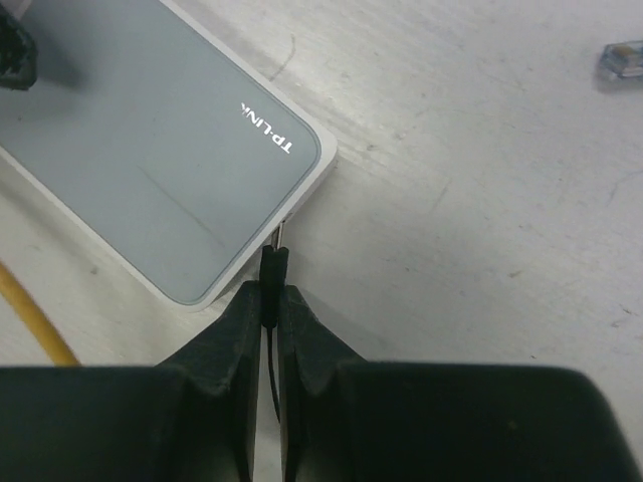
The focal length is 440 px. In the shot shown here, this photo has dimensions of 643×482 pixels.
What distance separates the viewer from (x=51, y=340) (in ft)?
0.395

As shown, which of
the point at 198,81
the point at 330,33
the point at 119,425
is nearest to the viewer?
the point at 119,425

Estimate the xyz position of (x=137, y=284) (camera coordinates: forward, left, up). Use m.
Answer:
(0.152, 0.067, -0.016)

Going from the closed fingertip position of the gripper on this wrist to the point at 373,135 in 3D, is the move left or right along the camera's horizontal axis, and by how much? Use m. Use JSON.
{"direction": "right", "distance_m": 0.035}

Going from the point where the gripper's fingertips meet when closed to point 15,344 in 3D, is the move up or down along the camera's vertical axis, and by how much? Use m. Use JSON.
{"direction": "down", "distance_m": 0.022}

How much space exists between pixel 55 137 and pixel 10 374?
11.9 cm

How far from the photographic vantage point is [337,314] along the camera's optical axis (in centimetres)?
15.2

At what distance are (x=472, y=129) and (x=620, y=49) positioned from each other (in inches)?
1.78

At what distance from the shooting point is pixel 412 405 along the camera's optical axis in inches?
1.28

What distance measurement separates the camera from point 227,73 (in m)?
0.123

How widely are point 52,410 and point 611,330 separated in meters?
0.169

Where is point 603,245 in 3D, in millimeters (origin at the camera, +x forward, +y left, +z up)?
(150, -91, -1)

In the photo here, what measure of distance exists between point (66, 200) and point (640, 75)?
0.575 ft

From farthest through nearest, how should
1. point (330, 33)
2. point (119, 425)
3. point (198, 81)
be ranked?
point (330, 33) > point (198, 81) > point (119, 425)

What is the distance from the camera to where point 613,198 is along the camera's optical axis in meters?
0.149

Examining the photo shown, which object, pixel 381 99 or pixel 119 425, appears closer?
pixel 119 425

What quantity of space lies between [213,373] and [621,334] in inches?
5.56

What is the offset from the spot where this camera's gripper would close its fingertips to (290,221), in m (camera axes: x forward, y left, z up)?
(0.001, -0.007, 0.025)

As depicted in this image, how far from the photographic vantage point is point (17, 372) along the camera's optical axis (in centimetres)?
3.1

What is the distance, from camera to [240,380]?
0.237ft

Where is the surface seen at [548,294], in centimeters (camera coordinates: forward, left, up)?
(15.1, -7.4, -1.8)

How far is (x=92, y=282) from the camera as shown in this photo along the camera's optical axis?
0.152 m

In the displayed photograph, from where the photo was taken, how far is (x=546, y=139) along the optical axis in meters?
0.147

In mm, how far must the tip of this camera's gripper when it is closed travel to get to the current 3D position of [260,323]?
22

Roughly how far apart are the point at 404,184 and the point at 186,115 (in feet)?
0.240

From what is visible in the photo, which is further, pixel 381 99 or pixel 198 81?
pixel 381 99

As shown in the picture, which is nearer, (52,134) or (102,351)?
(52,134)
